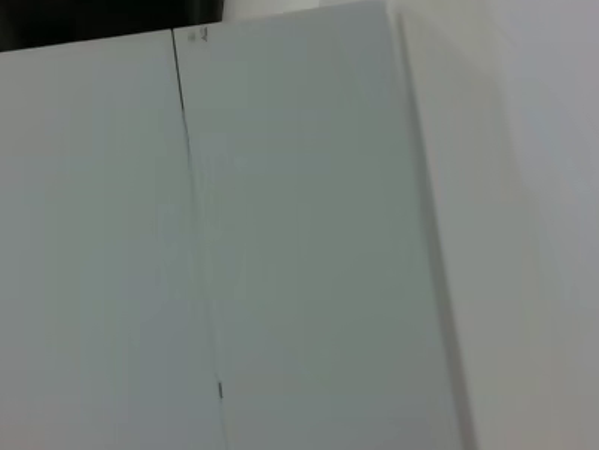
Question: In three-dimensional space, how far apart are the surface at 94,447 and the surface at 20,257?
(A) 0.33 m (B) 0.63 m
Answer: (A)

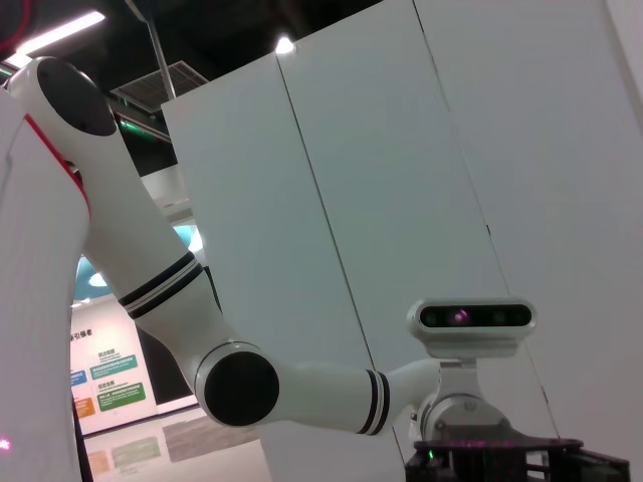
Question: In three-dimensional space, how far apart are the surface at 376,101 and the surface at 115,355?
(A) 8.90 m (B) 4.31 m
Answer: (B)

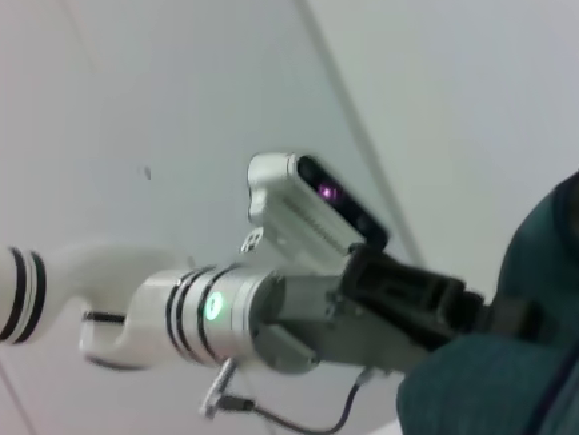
Question: In three-dimensional space, how far apart are the surface at 80,431 and the surface at 156,174?
(A) 0.44 m (B) 0.25 m
Answer: (A)

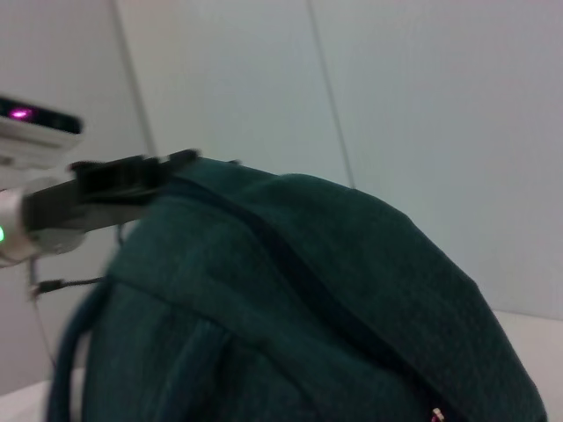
Question: In three-dimensional space, how far apart are the surface at 246,52 and the surface at 471,250?
(A) 0.95 m (B) 0.45 m
Answer: (B)

